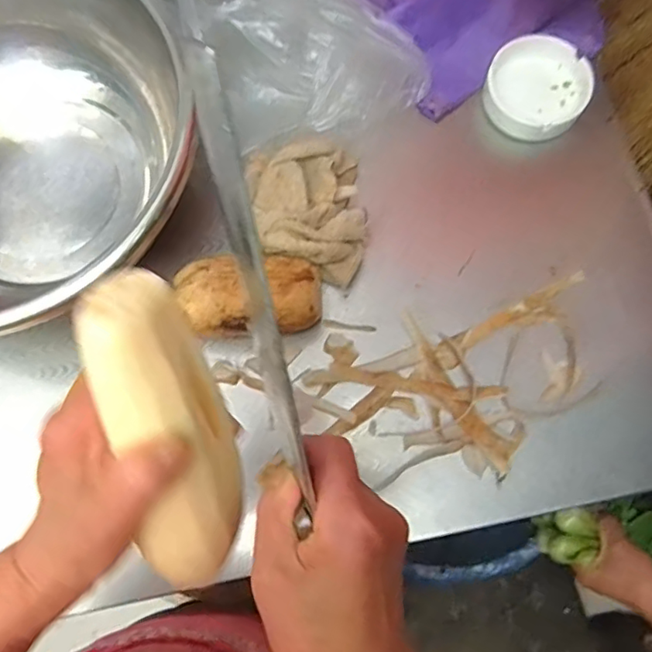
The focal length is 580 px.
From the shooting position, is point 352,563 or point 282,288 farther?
point 282,288

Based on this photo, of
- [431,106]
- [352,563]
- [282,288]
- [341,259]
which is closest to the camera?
[352,563]

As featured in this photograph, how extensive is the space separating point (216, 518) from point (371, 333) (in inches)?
11.63

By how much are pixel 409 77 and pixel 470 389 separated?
1.016 ft

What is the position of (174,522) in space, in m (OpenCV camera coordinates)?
(-0.074, 0.095, 0.281)

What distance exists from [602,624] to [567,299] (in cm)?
102.8

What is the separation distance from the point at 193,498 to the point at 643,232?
0.514 metres

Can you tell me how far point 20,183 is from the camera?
23.85 inches

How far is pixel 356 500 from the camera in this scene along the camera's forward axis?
26.2 centimetres

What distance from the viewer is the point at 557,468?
0.518m

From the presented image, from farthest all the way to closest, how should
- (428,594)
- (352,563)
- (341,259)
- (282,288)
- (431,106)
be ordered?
(428,594), (431,106), (341,259), (282,288), (352,563)

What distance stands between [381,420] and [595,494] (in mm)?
198

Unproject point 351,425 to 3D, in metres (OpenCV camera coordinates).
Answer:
(0.023, 0.092, 0.533)

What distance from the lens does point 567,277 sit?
0.557 m

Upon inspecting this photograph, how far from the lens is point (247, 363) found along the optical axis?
1.819 ft

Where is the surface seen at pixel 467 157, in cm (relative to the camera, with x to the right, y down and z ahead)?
(15.0, -17.9, 61.4)

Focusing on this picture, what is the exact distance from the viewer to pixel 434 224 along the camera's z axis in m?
0.587

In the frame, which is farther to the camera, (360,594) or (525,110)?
(525,110)

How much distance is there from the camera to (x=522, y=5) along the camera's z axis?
0.600 m

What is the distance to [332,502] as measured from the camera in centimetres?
26.1

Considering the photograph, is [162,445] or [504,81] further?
[504,81]

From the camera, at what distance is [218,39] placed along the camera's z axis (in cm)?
59.0

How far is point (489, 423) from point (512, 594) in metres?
0.883
